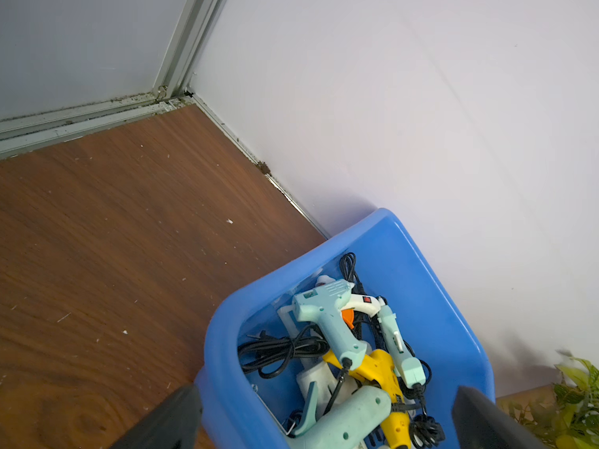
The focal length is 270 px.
the on-screen vertical direction for getting the yellow glue gun at (377,366) to the blue storage box at (396,274) is up
In the image, the sideways direction toward the blue storage box at (396,274) for the gripper is right.
To line up with the gripper, the yellow glue gun at (377,366) must be moved to the left in this image.
Given the location of the mint glue gun at (319,304), the move that brings the blue storage box at (396,274) there in camera terms is 13.5cm left, 1.8cm down and 13.9cm back.
